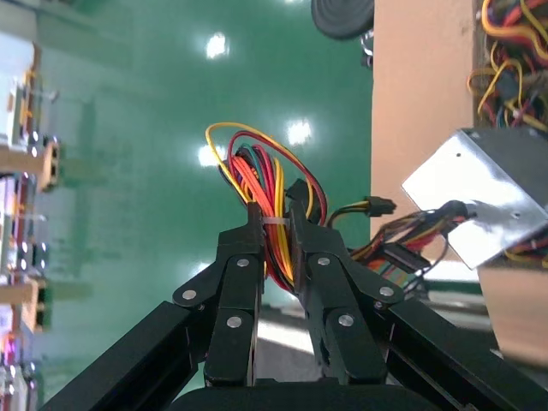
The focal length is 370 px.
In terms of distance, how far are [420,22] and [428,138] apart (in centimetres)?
14.4

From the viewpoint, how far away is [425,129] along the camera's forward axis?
17.65 inches

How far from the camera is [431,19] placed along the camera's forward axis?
0.449 metres

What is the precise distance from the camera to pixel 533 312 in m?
0.391

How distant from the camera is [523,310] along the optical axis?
1.299ft

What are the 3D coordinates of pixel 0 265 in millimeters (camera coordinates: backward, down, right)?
(-6224, 1053, -4835)

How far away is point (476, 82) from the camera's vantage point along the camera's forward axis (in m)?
0.408

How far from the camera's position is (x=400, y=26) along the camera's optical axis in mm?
481

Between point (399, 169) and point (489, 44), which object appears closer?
point (489, 44)

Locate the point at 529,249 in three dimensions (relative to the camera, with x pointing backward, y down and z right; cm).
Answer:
(-37.2, 4.3, 24.5)

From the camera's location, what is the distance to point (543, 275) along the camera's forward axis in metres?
0.374

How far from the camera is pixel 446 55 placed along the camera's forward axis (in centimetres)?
43.3

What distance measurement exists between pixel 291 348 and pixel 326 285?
60.6 cm

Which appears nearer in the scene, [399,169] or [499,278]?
[499,278]

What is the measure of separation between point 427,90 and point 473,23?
78 millimetres

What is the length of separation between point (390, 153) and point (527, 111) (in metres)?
0.145

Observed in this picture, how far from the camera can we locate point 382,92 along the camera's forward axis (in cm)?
49.7

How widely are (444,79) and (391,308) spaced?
402 millimetres

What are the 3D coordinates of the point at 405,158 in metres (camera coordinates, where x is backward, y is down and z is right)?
(-0.466, -0.057, 0.159)

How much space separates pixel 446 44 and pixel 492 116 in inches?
3.97
